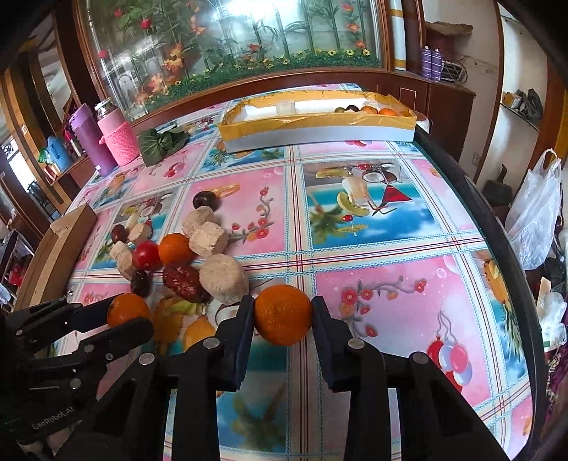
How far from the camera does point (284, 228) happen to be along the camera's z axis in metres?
0.20

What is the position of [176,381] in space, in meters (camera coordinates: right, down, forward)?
(-0.038, 0.049, 0.061)

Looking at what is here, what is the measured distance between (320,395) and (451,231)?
17.9cm

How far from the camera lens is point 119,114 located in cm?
34.0

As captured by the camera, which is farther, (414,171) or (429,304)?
(414,171)

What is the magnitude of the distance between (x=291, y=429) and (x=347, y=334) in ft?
0.25

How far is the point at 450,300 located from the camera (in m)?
0.12

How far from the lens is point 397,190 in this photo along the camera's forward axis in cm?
20.2

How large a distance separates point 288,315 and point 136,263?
0.532ft

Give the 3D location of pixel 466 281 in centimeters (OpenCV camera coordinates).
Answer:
(15.1, 3.0, 12.8)

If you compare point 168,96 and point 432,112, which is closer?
point 432,112

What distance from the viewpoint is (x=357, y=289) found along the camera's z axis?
5.80 inches

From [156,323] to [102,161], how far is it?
1.771 ft

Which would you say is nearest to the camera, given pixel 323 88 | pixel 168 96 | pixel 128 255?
pixel 128 255

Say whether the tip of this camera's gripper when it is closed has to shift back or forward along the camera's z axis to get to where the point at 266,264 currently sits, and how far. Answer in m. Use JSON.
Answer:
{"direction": "forward", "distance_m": 0.046}

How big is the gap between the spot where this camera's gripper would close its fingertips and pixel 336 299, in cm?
4.2

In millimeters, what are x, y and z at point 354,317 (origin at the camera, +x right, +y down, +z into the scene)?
(50, 49, 136)

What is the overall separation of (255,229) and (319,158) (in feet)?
0.43

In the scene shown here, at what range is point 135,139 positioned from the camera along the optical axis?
1.344 ft

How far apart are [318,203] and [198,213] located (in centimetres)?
11.4

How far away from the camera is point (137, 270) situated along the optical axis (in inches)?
6.95

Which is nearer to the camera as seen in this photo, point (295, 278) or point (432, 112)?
point (295, 278)

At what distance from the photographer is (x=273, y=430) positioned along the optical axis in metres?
0.10

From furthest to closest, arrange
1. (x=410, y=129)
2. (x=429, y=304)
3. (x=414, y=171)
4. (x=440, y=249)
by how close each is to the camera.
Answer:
(x=410, y=129) → (x=414, y=171) → (x=440, y=249) → (x=429, y=304)

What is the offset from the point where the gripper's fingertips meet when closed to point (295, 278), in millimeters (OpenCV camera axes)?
(10, -11, 33)

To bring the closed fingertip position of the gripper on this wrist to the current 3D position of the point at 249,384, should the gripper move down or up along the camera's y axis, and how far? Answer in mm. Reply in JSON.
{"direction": "down", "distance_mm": 53}

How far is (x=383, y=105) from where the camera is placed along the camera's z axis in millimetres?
323
